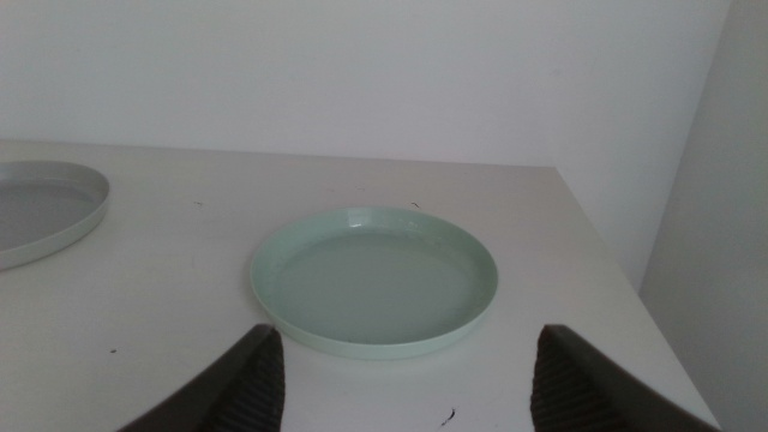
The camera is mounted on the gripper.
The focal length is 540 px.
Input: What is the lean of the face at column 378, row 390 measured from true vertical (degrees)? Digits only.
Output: 90
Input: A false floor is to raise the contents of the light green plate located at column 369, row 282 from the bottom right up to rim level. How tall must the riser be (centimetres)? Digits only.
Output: 1.7
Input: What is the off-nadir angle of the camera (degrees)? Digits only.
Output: 62
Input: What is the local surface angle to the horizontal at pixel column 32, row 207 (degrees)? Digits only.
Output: 1
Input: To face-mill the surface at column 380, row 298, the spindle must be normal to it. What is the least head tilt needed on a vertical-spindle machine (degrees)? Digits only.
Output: 1
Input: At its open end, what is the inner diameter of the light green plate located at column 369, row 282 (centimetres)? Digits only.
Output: 18.0
